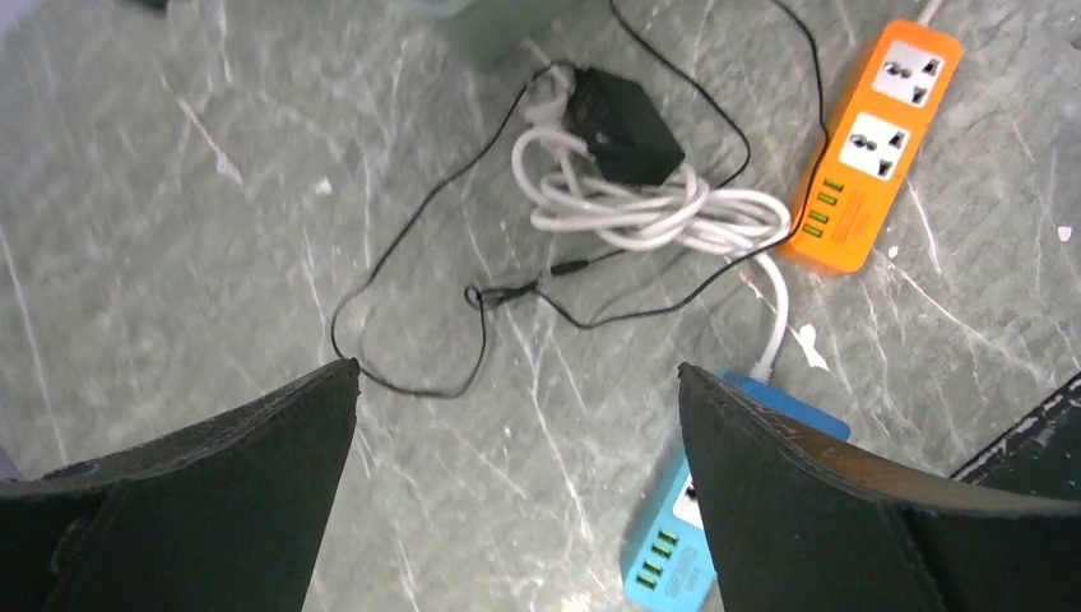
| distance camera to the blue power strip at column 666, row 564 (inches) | 14 |
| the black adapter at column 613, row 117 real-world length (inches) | 4 |
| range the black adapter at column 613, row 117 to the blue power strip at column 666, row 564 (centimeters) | 28 |
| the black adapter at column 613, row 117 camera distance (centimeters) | 33 |
